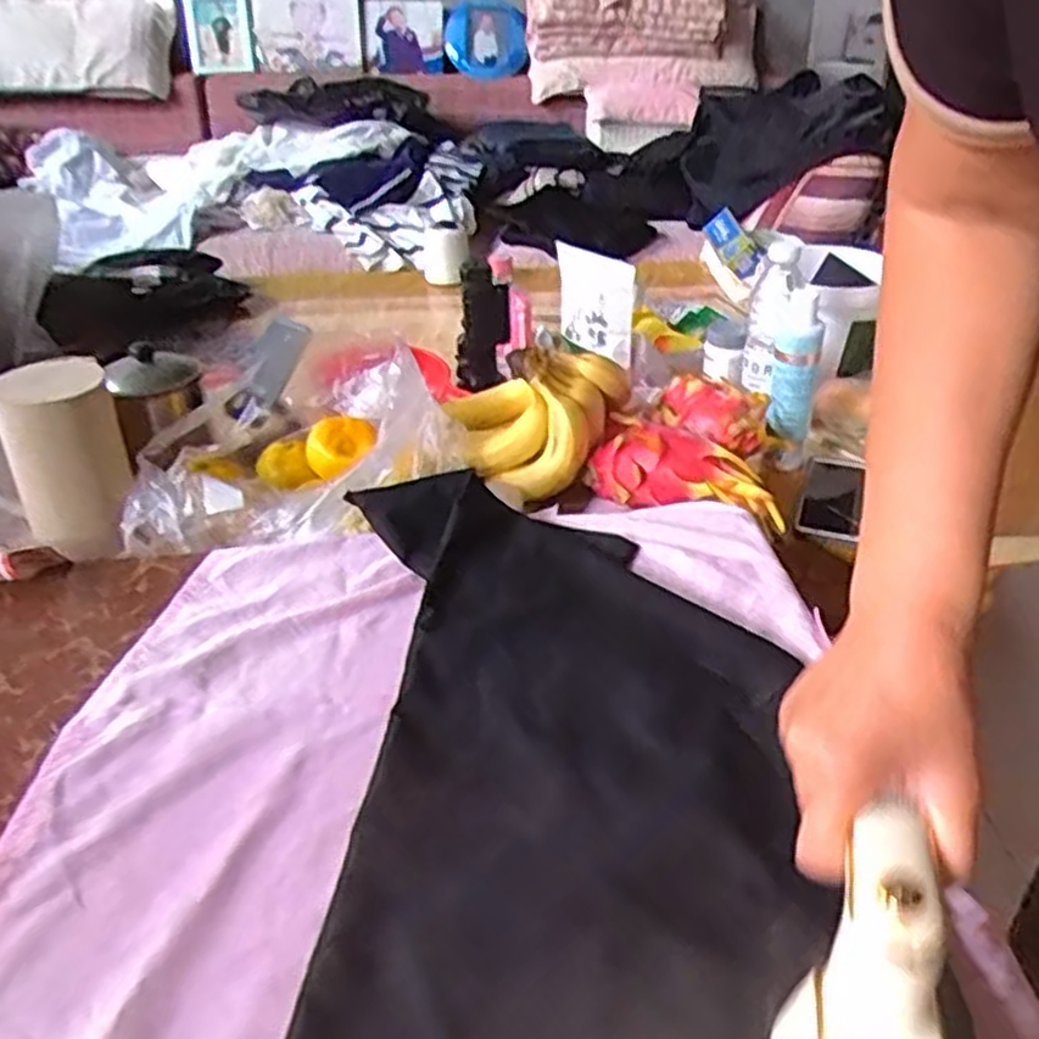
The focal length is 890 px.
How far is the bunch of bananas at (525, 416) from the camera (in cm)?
89.3
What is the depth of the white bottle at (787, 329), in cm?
92.5
